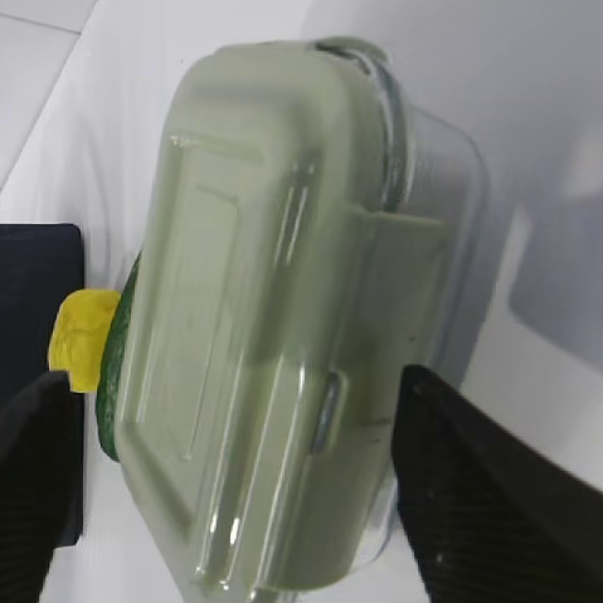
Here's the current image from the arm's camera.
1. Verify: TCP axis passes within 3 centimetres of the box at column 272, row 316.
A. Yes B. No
A. Yes
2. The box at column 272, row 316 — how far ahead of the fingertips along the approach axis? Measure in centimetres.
1.7 centimetres
